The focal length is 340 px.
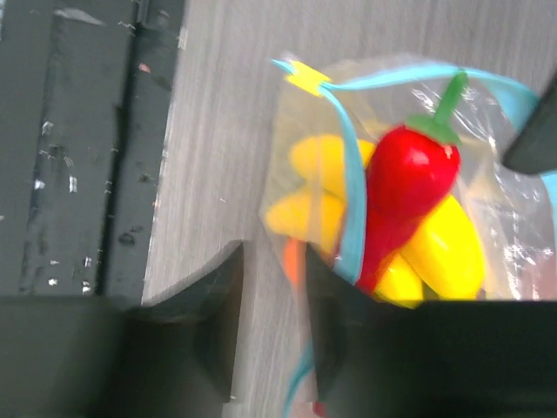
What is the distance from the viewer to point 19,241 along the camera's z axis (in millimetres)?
291

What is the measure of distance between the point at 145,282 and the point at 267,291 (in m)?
0.113

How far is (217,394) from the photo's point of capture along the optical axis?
7.7 centimetres

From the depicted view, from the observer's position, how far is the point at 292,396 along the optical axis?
13.35 inches

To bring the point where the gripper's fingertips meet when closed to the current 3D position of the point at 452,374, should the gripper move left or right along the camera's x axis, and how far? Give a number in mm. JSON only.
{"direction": "right", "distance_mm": 18}

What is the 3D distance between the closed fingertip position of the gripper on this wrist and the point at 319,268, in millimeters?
44

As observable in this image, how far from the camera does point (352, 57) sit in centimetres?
32.0

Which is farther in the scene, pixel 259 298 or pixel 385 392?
pixel 259 298

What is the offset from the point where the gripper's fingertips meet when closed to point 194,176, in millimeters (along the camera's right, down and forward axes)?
(-75, -47, 160)

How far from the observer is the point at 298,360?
33.7cm

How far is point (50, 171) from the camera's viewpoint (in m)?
0.291

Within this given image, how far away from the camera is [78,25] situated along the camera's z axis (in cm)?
28.4

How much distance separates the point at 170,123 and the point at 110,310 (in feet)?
0.957

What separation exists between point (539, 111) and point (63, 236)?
1.107ft

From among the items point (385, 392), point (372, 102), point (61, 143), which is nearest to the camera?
point (385, 392)

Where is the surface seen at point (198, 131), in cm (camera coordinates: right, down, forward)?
(-7.3, -7.0, 30.7)

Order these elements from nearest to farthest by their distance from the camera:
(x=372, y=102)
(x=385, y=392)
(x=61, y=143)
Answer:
(x=385, y=392)
(x=61, y=143)
(x=372, y=102)

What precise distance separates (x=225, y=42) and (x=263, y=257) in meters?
0.199

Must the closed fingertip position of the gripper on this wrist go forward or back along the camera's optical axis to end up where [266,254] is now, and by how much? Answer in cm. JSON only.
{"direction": "forward", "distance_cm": 17.5}

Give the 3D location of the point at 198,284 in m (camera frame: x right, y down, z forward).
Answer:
(-0.023, 0.021, 0.095)

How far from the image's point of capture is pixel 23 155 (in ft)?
0.937

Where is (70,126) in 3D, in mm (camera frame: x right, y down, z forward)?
(-180, -70, 290)

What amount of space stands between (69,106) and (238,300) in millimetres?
269

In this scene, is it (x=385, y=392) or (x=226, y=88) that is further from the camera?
(x=226, y=88)

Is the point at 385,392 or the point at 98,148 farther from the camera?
the point at 98,148

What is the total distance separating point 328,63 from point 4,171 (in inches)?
11.75

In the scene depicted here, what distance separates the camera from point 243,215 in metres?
0.318
